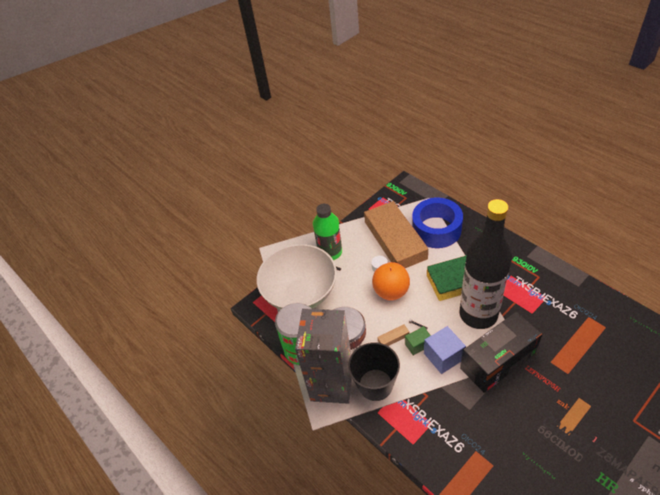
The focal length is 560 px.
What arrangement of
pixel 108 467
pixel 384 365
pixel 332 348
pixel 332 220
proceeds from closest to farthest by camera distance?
pixel 108 467, pixel 332 348, pixel 384 365, pixel 332 220

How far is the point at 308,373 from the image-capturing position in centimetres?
93.5

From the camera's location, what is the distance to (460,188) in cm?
219.8

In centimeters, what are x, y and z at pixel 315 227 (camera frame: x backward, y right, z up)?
(-116.4, -3.0, 4.2)

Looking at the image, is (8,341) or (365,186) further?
(365,186)

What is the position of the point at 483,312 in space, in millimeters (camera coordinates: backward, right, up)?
(-1036, 285, -120)

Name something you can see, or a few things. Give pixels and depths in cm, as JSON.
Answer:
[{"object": "box", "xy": [324, 355], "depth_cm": 88.1}, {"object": "block", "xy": [417, 340], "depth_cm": 104.2}, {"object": "bowl", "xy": [297, 276], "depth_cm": 120.3}, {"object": "bottle", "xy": [327, 231], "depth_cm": 115.6}]

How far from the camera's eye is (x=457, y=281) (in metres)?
1.120

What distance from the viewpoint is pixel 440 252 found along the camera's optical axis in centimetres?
121.2

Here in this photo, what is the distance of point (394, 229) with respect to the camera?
122.0cm

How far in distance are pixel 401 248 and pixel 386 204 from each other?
0.137 meters

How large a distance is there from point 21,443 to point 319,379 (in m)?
1.239

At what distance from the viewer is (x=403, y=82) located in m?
2.701

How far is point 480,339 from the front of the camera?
987mm

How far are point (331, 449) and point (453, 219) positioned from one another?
77.1cm

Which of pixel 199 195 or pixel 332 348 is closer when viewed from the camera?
pixel 332 348

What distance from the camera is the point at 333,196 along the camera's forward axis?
88.20 inches

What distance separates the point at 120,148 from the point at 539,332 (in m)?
2.174
